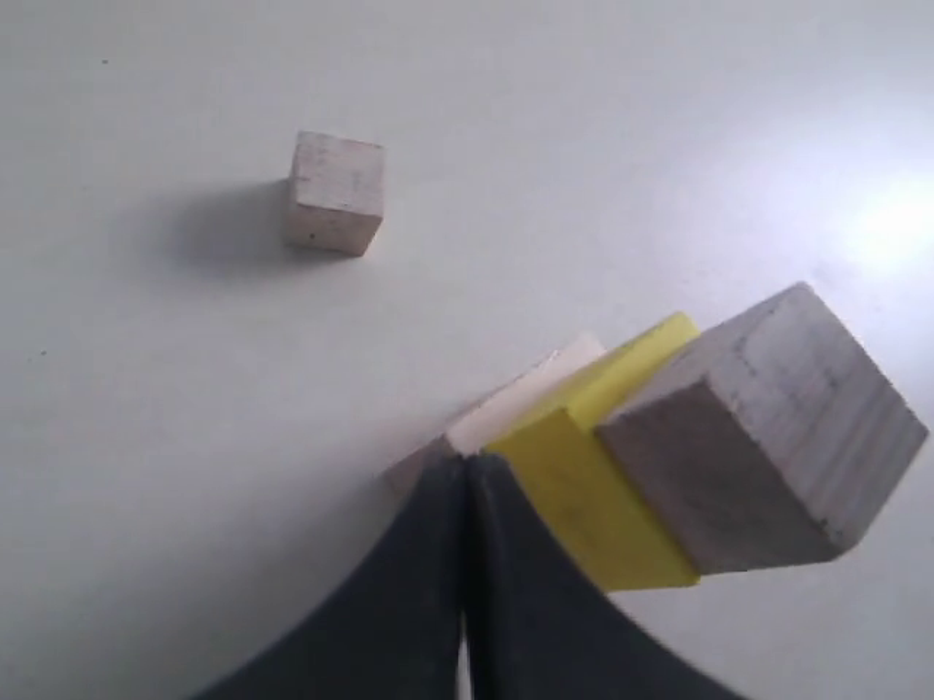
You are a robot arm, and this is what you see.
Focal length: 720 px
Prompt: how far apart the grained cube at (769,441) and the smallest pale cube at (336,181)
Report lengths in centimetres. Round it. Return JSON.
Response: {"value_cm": 22}

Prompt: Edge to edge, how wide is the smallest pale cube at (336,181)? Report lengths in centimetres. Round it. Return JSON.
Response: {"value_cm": 4}

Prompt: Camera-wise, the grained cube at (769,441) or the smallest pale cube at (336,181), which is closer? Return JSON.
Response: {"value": "grained cube"}

